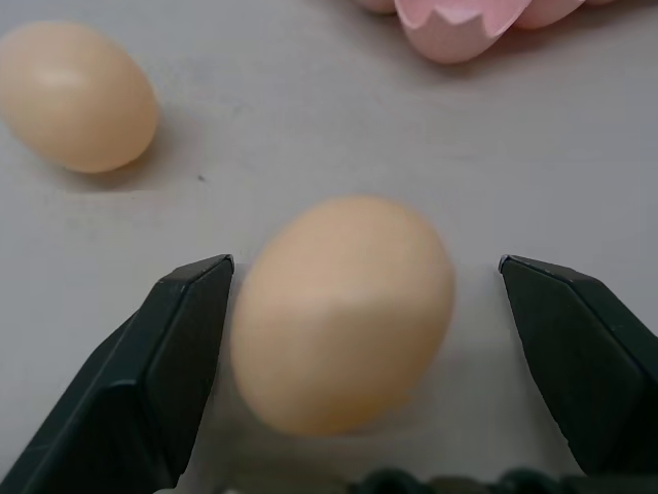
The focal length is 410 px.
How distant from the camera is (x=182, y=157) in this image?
128mm

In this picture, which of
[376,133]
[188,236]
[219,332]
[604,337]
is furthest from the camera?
[376,133]

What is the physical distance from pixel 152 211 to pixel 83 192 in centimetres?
2.3

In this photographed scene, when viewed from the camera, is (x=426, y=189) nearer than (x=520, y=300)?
No

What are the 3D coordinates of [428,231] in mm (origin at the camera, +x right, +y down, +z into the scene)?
(21, -4, 86)

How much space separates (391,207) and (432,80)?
0.292 ft

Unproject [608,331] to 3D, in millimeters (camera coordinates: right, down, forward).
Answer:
(45, 13, 64)

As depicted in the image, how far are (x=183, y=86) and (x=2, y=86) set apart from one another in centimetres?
6.0

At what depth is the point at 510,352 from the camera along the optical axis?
9.3 cm

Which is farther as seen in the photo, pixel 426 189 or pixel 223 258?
pixel 426 189

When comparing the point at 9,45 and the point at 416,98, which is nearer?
the point at 9,45

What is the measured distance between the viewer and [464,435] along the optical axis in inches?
3.26

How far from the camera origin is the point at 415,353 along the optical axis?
0.236 ft

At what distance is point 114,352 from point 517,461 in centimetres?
8.0

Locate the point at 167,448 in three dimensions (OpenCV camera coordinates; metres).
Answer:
(-0.026, 0.032, 0.064)

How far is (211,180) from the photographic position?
0.122 meters

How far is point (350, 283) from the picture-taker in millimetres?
70

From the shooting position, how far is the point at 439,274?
0.079m

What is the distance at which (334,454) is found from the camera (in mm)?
79

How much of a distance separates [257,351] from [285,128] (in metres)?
0.088

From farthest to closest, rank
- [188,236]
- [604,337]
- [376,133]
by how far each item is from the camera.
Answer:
1. [376,133]
2. [188,236]
3. [604,337]

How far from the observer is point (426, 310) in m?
0.073
